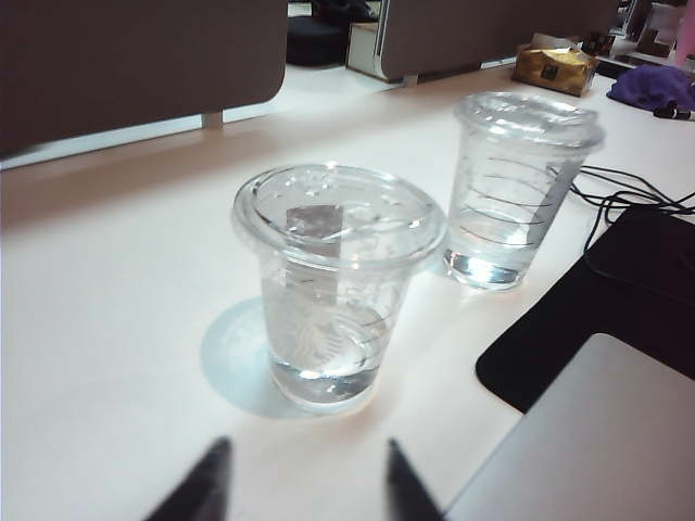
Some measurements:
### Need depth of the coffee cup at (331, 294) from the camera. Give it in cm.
21.4 cm.

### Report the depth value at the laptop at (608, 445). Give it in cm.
23.4 cm.

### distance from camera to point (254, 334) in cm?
30.4 cm.

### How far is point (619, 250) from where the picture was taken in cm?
43.9 cm.

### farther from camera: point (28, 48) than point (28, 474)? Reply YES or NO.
YES.

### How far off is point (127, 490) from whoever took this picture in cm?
21.4 cm.

